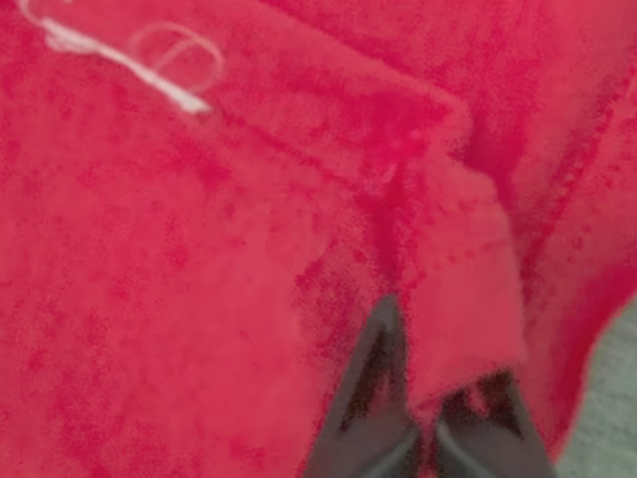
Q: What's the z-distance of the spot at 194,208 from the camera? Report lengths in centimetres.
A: About 11.3 cm.
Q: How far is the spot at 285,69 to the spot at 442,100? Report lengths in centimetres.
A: About 2.2 cm.
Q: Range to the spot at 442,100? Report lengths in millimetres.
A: About 105 mm.
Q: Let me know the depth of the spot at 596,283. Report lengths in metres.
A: About 0.104 m.
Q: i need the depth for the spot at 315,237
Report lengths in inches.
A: About 4.3 in.
